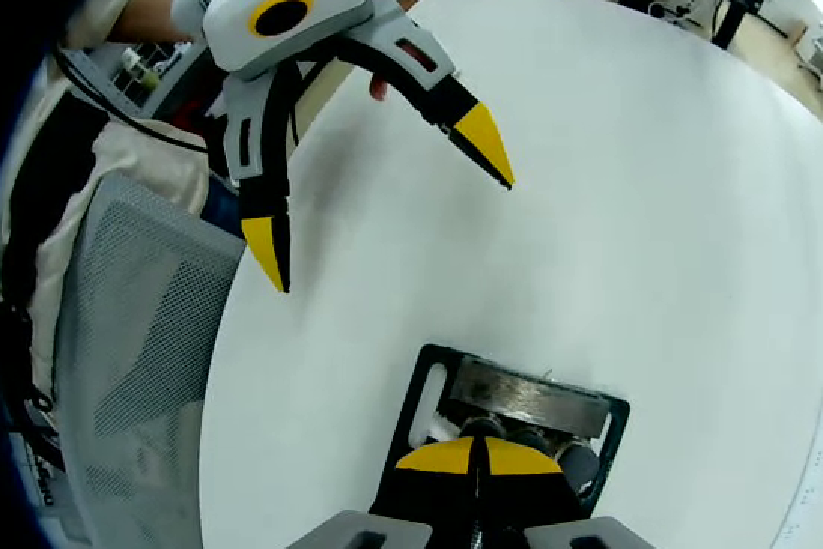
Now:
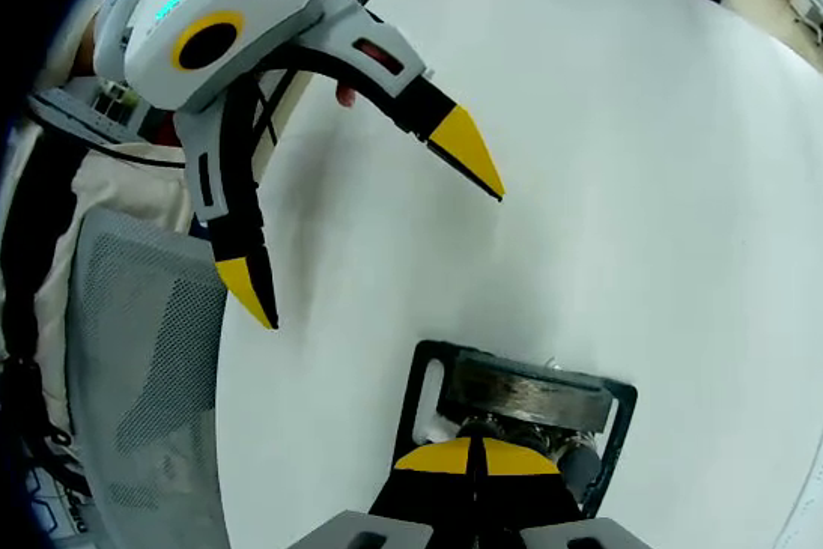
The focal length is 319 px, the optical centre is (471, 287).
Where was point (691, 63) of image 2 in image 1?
[700, 99]
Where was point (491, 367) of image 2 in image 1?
[495, 369]
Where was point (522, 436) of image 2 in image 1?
[525, 436]
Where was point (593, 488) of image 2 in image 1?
[584, 498]
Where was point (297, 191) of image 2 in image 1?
[312, 184]
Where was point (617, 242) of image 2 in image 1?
[620, 261]
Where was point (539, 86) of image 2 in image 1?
[556, 108]
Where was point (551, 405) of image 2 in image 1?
[551, 408]
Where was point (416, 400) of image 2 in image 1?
[414, 404]
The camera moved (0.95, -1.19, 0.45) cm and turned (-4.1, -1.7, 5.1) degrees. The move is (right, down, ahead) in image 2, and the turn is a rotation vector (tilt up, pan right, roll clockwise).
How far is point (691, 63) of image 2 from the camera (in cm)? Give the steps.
Same point in image 1: (700, 99)
Lens distortion: too large to triangulate
Depth by eye ~ 19.8 cm
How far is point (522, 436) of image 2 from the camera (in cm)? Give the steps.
Same point in image 1: (525, 436)
Lens distortion: too large to triangulate
Depth by eye ~ 12.9 cm
